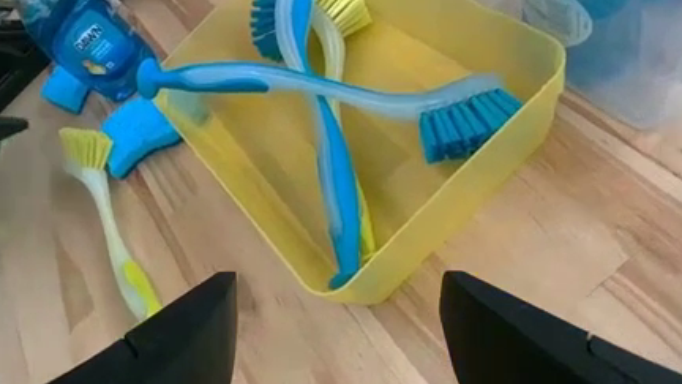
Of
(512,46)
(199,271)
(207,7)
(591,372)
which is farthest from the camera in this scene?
(207,7)

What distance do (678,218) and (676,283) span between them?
35 mm

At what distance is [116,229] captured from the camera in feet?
1.394

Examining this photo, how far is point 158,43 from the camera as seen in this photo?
53.4cm

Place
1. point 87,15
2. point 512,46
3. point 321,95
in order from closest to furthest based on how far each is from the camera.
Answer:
point 512,46 < point 321,95 < point 87,15

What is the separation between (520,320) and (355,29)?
365mm

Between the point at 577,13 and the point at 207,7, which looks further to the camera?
the point at 207,7

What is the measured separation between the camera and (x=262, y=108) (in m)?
0.430

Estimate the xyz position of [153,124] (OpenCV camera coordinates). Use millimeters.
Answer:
(-170, -62, 454)

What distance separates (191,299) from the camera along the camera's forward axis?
8.8 centimetres

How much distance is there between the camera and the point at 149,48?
0.511 metres

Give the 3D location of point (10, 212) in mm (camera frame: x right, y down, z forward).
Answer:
(-355, 22, 520)

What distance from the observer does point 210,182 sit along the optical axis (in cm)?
42.4

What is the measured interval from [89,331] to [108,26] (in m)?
0.276

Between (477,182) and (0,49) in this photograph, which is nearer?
(477,182)

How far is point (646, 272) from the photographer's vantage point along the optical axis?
278mm

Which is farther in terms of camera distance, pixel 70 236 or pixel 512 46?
pixel 70 236

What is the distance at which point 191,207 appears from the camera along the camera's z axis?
41.9 cm

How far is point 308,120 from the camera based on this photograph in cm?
40.6

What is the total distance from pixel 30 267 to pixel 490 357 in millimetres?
505

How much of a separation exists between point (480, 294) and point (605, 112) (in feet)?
0.887

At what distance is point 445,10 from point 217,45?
7.31 inches

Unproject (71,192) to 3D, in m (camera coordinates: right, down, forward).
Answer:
(-0.270, 0.000, 0.491)
